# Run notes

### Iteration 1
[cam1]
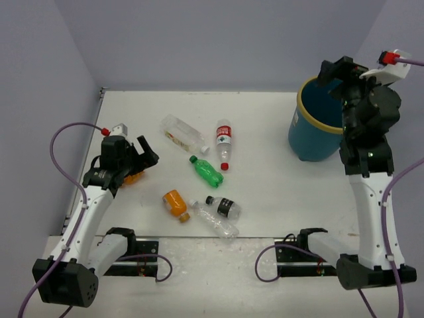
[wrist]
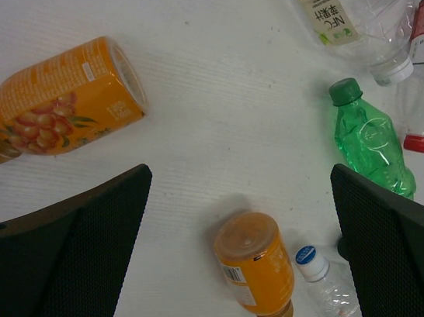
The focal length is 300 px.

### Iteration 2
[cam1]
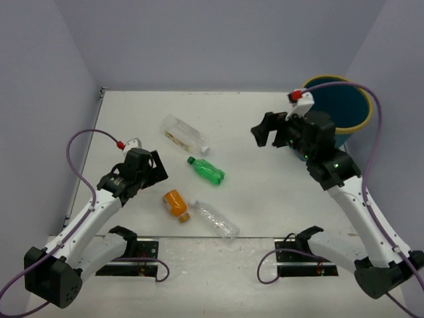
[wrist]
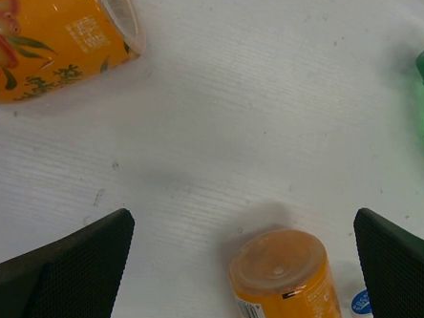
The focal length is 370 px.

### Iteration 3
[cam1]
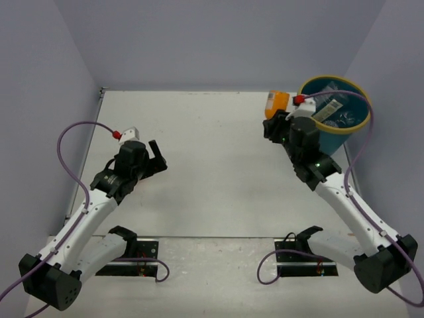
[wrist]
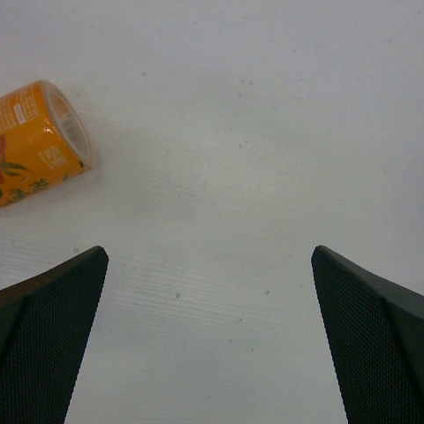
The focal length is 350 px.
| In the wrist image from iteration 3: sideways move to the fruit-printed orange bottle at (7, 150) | Left 116 millimeters |
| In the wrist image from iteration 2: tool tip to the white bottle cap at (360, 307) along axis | 26 millimeters |
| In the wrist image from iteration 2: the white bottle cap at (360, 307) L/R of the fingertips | Right |
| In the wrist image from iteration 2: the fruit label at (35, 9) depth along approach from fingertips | 65 millimeters |
